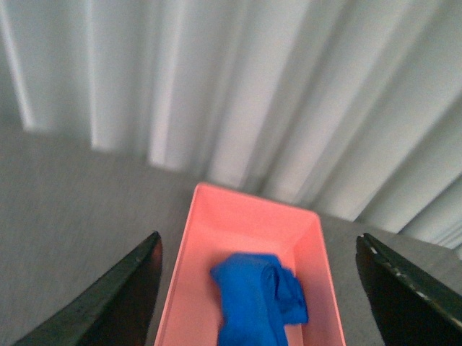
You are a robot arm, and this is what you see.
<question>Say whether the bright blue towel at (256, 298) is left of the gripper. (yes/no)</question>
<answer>no</answer>
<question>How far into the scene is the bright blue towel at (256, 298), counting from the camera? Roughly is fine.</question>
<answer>416 mm</answer>
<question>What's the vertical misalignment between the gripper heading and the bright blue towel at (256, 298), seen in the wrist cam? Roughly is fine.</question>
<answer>down by 292 mm</answer>
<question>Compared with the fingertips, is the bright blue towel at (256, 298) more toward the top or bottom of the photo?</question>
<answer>bottom</answer>
